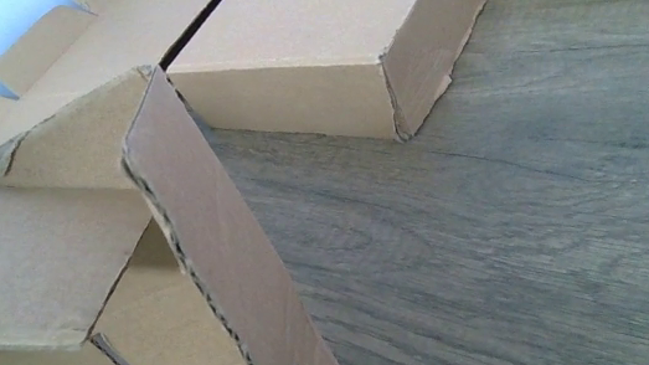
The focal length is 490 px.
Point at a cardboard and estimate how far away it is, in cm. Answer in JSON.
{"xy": [340, 34], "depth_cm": 29.2}
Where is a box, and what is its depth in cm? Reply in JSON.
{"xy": [67, 245], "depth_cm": 10.2}
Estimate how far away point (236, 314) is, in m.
0.090
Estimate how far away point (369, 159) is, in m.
0.308
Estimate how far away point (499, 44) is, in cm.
31.7
